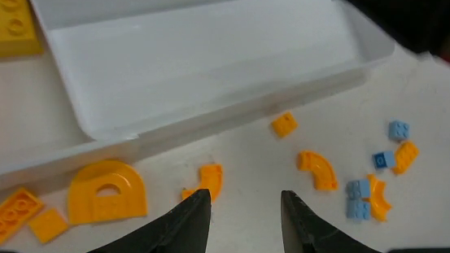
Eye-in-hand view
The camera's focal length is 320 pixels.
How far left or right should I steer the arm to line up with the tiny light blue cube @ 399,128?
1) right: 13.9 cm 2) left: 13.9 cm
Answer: 1
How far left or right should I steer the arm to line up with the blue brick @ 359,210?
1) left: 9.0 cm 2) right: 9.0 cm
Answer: 2
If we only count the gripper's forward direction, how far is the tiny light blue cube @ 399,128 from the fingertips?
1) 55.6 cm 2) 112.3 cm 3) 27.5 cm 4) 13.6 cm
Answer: 4
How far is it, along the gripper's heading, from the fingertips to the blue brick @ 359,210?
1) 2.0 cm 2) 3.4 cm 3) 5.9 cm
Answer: 3
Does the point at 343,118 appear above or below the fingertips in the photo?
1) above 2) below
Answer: 1
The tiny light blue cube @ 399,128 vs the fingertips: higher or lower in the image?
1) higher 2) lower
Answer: 1
